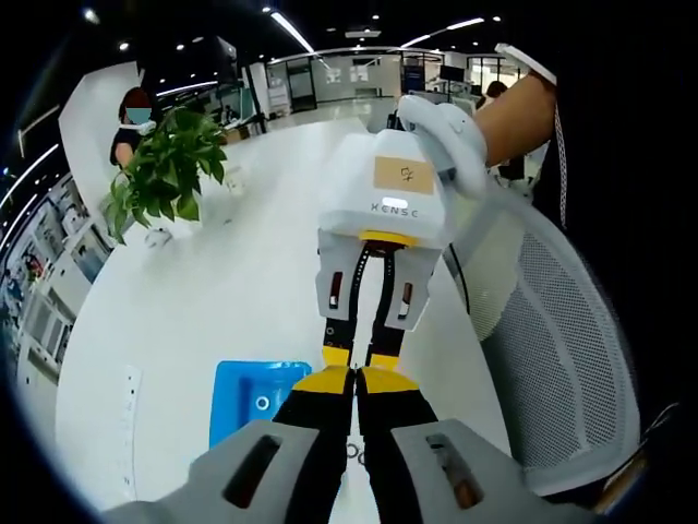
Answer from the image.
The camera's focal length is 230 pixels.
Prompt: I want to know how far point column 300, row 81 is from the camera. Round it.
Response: 165 inches

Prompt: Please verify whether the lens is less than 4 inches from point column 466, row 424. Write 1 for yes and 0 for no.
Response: 0

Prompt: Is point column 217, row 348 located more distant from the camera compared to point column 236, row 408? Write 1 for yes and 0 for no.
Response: 1

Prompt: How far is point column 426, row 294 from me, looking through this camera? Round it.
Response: 6 inches

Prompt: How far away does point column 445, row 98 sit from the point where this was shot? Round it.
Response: 145 inches

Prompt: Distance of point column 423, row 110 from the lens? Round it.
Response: 3 inches

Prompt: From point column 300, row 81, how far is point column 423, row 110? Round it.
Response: 240 inches

